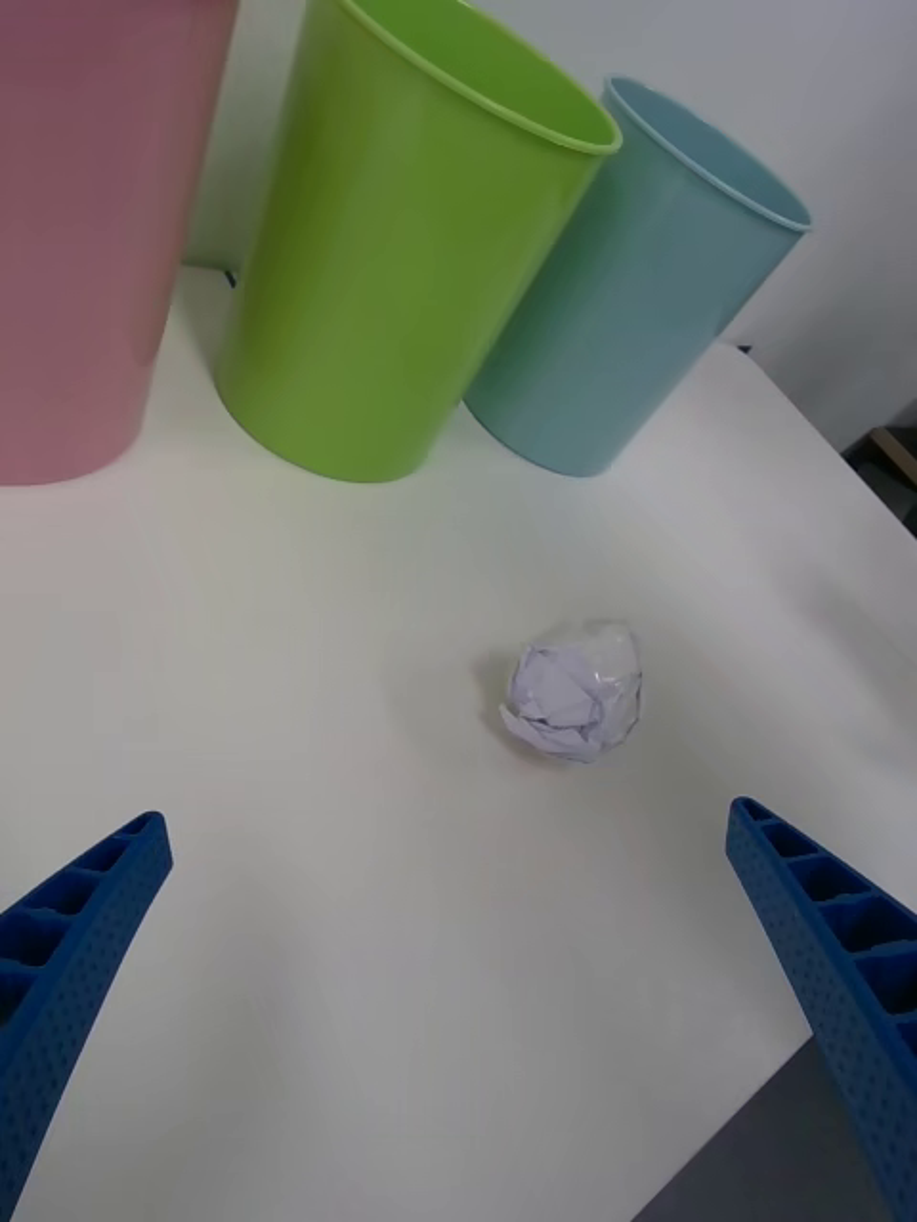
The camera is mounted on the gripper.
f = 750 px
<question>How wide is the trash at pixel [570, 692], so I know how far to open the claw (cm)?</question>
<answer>approx. 6.7 centimetres</answer>
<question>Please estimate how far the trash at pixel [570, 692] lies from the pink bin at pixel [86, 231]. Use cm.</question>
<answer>approx. 28.3 centimetres</answer>
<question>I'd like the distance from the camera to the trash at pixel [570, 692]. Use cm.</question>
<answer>approx. 36.8 centimetres</answer>
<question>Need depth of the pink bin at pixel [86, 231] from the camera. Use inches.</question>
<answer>approx. 11.2 inches</answer>
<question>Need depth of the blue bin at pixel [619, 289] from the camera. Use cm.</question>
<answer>approx. 47.9 centimetres</answer>
